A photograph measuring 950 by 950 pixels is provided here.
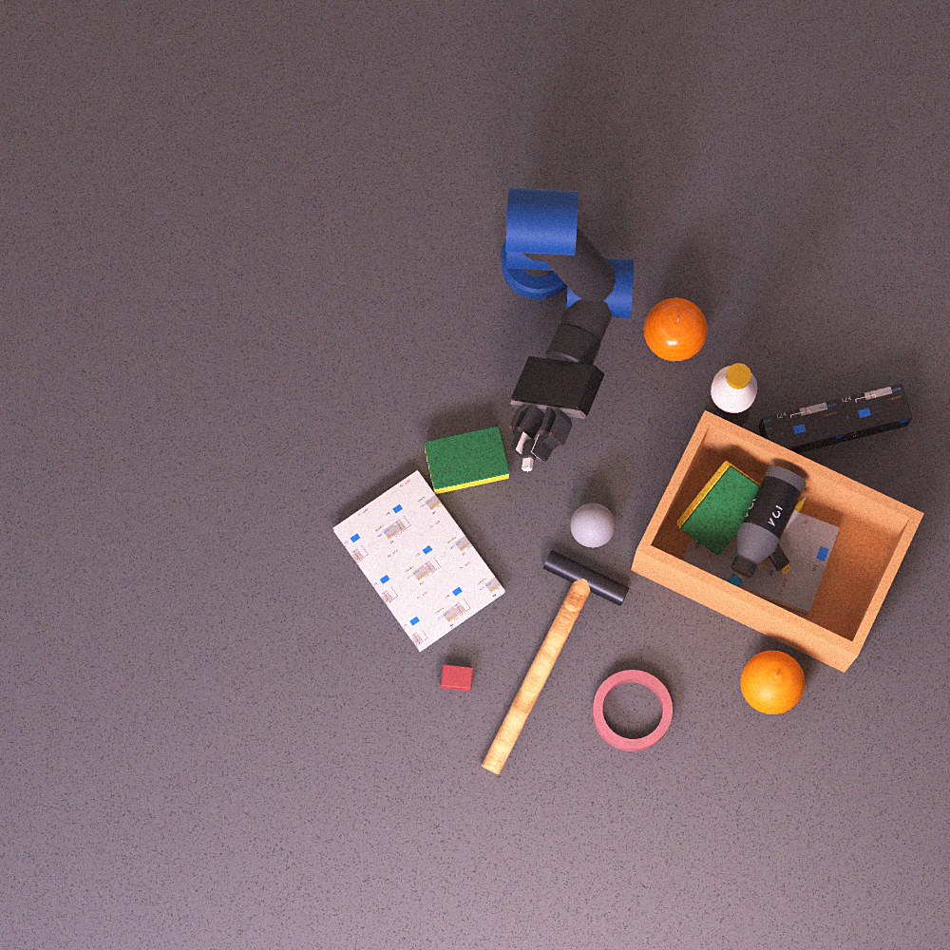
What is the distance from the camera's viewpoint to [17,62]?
11.353 feet

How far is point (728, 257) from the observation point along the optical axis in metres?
3.390

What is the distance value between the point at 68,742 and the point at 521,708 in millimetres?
572

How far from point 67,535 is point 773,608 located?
907 mm

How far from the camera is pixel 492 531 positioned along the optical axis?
330.1 centimetres

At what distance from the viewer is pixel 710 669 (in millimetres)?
3256

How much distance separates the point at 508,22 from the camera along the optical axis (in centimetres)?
347.3

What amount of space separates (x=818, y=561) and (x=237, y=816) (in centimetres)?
80.1

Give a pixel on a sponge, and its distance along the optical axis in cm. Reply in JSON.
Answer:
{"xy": [719, 508], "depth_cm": 322.3}

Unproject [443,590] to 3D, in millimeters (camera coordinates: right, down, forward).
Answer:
(-40, 147, 3264)

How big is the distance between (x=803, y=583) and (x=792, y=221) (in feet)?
1.626

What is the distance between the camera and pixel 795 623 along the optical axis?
123.96 inches

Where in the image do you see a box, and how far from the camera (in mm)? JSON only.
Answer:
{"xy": [838, 420], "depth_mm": 3292}

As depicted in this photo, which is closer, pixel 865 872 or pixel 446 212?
pixel 865 872

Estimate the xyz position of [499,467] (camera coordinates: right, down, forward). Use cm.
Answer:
(3.1, -0.9, 329.0)

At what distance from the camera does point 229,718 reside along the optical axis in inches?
127.65

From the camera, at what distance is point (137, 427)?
3335 millimetres

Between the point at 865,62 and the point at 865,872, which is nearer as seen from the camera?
the point at 865,872
